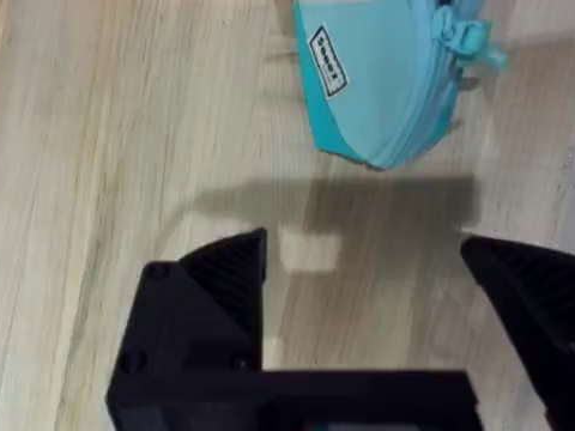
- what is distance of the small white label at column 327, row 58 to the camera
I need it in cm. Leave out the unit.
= 22.5
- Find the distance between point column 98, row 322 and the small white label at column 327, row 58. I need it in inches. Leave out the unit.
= 8.7
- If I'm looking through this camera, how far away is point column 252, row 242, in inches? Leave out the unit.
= 7.0
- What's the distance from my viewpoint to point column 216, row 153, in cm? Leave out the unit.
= 27.7
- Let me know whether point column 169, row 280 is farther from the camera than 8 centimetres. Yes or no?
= yes
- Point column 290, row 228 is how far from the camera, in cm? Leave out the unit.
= 27.2
